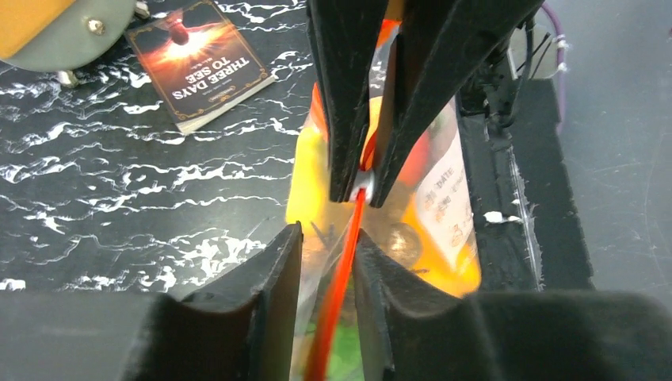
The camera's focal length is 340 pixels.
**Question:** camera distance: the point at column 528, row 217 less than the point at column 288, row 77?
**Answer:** Yes.

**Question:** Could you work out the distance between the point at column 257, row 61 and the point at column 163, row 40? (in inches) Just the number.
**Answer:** 6.1

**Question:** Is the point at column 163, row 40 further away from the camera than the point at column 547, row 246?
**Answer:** Yes.

